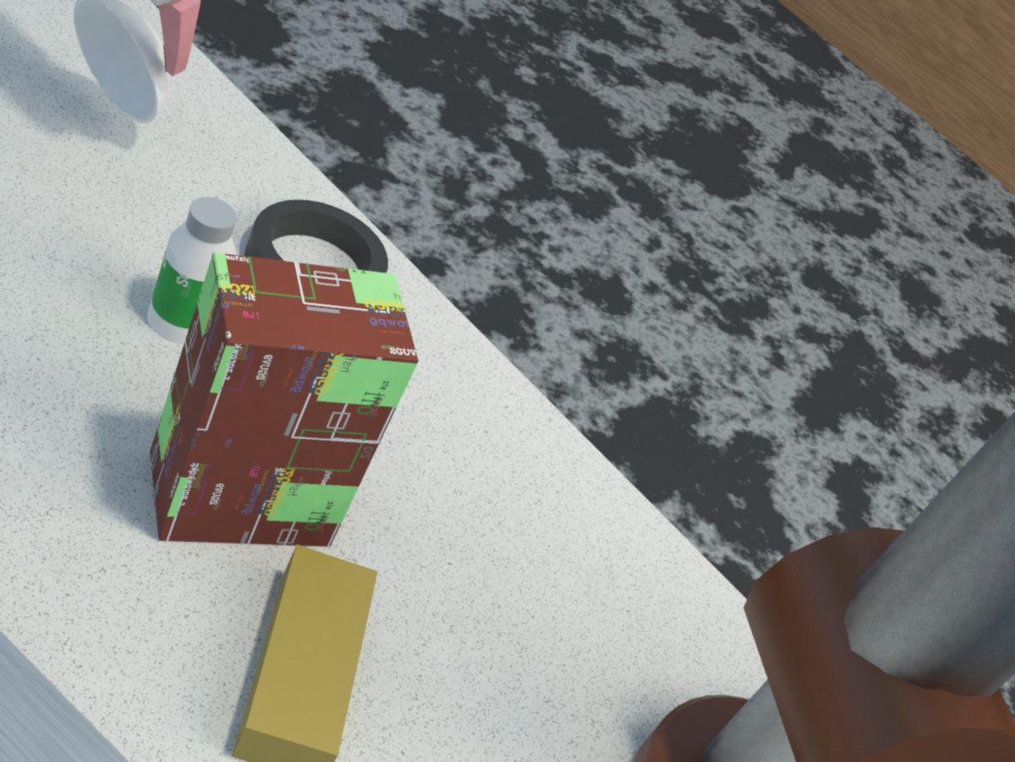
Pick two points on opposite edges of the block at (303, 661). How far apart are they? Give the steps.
Real size ≈ 5.2 cm
Edges: (262, 650), (354, 676)
Size in the image = sqrt((354 - 262)^2 + (676 - 650)^2) = 96 px
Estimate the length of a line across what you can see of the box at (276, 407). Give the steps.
Real size ≈ 12.4 cm
Edges: (174, 375), (380, 440)
Size in the image = sqrt((380 - 174)^2 + (440 - 375)^2) = 216 px
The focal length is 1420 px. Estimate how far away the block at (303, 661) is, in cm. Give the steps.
Depth = focal length * real size / size in the image = 1420 * 5.2 / 96 = 76.9 cm
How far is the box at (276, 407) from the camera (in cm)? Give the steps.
Depth = focal length * real size / size in the image = 1420 * 12.4 / 216 = 81.5 cm
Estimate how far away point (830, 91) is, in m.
3.323
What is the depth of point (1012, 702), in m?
2.093
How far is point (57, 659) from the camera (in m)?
0.753
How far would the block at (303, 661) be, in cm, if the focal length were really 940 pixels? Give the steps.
Depth = focal length * real size / size in the image = 940 * 5.2 / 96 = 50.9 cm
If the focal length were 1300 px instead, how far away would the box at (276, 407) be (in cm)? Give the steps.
Depth = focal length * real size / size in the image = 1300 * 12.4 / 216 = 74.6 cm
